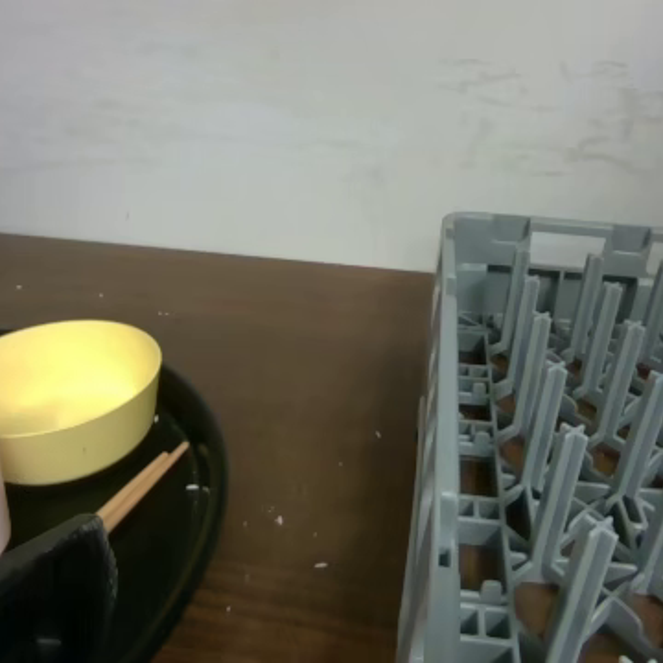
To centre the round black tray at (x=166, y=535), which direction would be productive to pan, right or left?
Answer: left
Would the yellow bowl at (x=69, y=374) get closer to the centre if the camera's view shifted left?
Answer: yes
